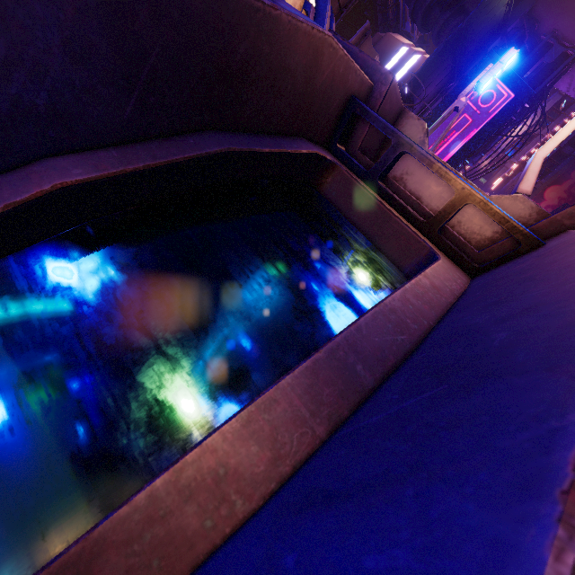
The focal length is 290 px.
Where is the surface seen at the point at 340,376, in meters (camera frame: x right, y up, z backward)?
(0.17, -0.28, -0.91)

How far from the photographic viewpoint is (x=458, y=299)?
4.50 ft

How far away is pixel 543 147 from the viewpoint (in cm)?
461

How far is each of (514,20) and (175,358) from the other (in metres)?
30.8

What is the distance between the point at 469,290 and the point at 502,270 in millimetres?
223

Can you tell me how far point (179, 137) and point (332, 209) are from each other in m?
1.08

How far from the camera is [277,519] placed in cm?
60

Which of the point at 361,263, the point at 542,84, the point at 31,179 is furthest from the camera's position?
the point at 542,84

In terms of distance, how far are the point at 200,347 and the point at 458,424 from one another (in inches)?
32.0

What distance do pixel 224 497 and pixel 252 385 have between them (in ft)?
1.20

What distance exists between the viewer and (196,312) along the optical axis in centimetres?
111

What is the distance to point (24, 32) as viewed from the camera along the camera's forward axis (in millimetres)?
894

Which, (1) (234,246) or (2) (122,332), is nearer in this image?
(2) (122,332)

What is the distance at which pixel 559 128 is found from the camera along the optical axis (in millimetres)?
37125

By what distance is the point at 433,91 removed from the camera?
68.0 ft

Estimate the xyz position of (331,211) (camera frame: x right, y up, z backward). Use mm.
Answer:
(300, 522, -1977)

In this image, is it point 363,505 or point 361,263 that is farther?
point 361,263

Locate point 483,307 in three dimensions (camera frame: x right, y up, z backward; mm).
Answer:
(720, -74, -1055)

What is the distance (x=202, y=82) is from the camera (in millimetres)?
1305

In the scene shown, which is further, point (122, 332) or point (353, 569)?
point (122, 332)

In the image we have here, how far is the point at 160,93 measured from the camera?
4.01 feet

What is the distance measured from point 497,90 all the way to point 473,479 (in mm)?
28424

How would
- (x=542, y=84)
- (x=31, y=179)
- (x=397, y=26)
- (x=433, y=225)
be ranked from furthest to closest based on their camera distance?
1. (x=397, y=26)
2. (x=542, y=84)
3. (x=433, y=225)
4. (x=31, y=179)
